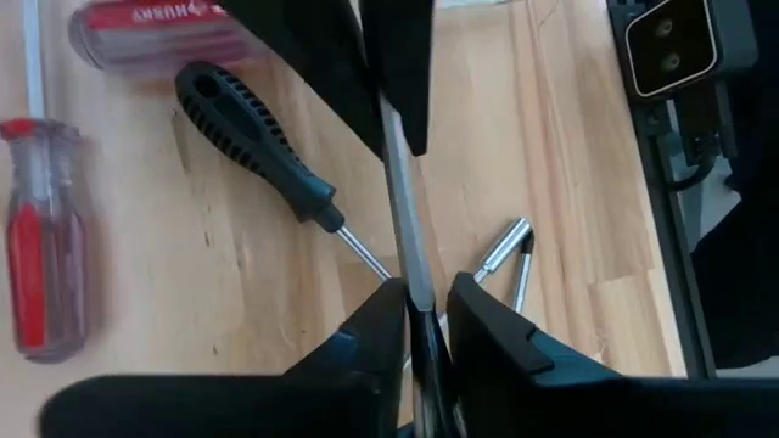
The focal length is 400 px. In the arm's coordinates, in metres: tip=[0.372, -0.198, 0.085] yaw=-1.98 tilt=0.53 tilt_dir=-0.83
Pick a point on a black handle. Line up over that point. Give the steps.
Black handle: pixel (231, 116)
Going straight down, the gripper lands at: (373, 283)
Offset right in the picture ~ -0.065 m
Offset up in the picture ~ 0.070 m
Picture right, in the arm's axes = (cos(yaw), sin(yaw)) = (cos(-1.98), sin(-1.98)) = (-0.398, -0.917)
Picture up, in the arm's axes = (-sin(yaw), cos(yaw)) = (0.917, -0.398)
Move = offset right * picture right + offset up * picture up = -0.065 * (-0.398, -0.917) + 0.070 * (0.917, -0.398) = (0.090, 0.032) m
Target = tip + move = (0.372, -0.198) + (0.090, 0.032) = (0.462, -0.166) m
Distance to move = sqrt(0.090**2 + 0.032**2) = 0.096 m
Already lined up (within 0.02 m)? 0.096 >= 0.02, so no
